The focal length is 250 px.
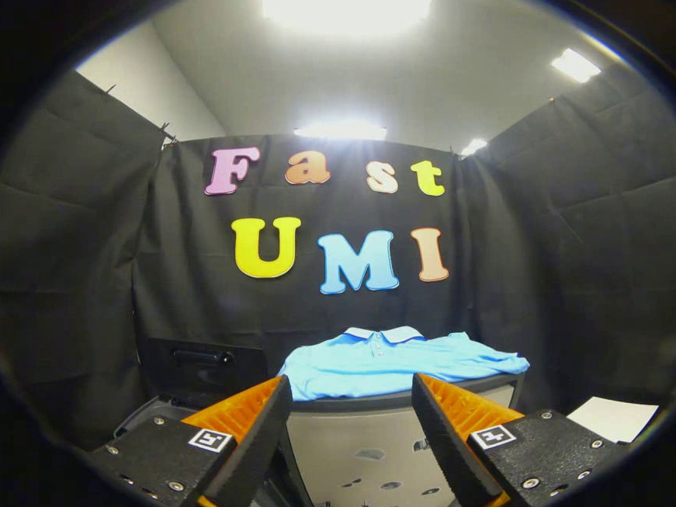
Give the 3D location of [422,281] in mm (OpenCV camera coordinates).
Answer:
(395, 147, 1137)

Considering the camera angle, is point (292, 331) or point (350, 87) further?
point (350, 87)

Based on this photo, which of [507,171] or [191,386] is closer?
[191,386]

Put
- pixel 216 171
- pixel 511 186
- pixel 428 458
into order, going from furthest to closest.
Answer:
pixel 216 171
pixel 511 186
pixel 428 458

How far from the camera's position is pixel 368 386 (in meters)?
0.309

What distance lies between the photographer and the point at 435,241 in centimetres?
118.9

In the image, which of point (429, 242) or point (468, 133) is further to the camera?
point (468, 133)

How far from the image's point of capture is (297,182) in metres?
1.240

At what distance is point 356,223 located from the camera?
1201mm

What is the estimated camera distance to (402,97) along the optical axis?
2.119 m

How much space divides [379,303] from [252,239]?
673mm

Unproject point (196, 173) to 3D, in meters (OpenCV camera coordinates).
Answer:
(-0.745, -0.493, 1.129)

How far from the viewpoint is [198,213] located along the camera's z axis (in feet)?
3.561

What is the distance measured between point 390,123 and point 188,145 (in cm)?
226.3

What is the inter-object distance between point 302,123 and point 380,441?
3143 mm

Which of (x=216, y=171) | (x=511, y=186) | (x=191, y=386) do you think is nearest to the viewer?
(x=191, y=386)

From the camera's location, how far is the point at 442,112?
2.277 meters

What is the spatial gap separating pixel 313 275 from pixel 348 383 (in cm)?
83.9

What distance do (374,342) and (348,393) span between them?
0.195 meters

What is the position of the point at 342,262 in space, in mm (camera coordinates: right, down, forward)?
(21, 44, 1156)

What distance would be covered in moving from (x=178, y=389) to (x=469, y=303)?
1.246 meters

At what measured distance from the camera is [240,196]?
1.171 m

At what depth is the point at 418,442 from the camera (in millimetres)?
281
